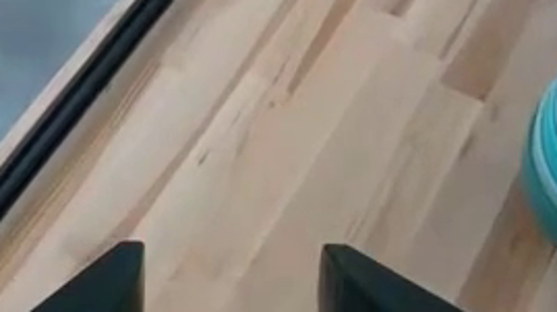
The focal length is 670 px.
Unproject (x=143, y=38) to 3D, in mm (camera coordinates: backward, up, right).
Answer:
(-580, 104, -119)

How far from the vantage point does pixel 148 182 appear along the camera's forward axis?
1.700 feet

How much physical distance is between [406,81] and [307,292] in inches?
7.77

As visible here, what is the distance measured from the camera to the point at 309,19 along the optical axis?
59.5cm

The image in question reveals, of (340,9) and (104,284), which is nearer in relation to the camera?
(104,284)

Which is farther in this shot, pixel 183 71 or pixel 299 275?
pixel 183 71

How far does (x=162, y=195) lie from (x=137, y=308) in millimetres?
430

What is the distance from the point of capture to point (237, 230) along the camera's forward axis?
1.654ft

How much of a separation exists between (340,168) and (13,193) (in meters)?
0.256

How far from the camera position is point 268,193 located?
518mm

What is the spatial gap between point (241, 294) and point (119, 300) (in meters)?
0.410

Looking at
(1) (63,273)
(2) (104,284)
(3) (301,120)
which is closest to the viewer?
(2) (104,284)

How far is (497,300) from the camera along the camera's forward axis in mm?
487

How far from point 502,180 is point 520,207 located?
24 millimetres

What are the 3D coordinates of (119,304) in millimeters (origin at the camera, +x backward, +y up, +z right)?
(-79, -18, -19)

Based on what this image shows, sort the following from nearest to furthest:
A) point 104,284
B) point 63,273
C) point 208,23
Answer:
point 104,284 → point 63,273 → point 208,23

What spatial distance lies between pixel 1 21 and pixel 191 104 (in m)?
1.330

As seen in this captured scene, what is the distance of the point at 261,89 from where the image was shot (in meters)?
0.561

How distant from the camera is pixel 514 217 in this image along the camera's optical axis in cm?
51.7

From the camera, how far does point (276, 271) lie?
0.490m

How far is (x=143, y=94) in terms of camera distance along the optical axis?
1.820 ft

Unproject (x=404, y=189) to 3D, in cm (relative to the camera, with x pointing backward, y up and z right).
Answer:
(-52.4, -2.5, 9.3)
